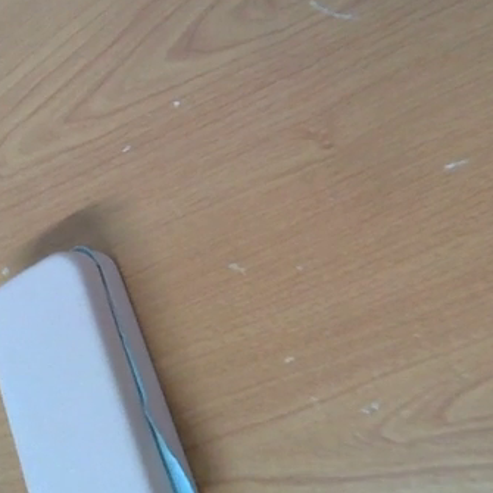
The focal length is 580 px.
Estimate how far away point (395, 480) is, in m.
0.224
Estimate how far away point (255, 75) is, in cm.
26.7
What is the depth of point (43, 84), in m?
0.321
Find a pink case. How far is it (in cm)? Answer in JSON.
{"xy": [93, 433], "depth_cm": 24.6}
